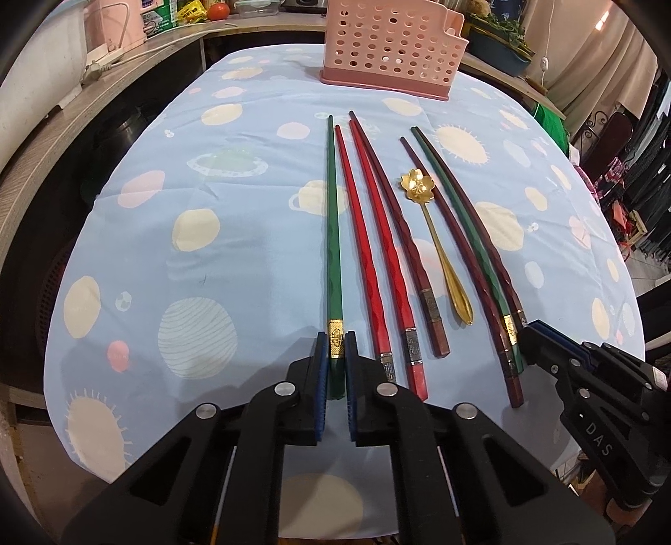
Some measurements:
Estimate the distance from the camera to the spot at (x=448, y=192). (Unit: cm)
Answer: 19.0cm
closest to cam between the spot at (x=422, y=210) and the spot at (x=486, y=338)?
Answer: the spot at (x=486, y=338)
Which has more distance from the camera: the spot at (x=427, y=143) or the spot at (x=375, y=276)?
Answer: the spot at (x=427, y=143)
What's the camera depth reading for the spot at (x=410, y=163) (cm)?
Answer: 20.2cm
How far apart, point to point, are the spot at (x=448, y=192) and the spot at (x=525, y=186) (cm)?
Answer: 12.3cm
How far do you reckon the spot at (x=422, y=210) is from the spot at (x=410, y=163) (cm)?
Answer: 5.4cm
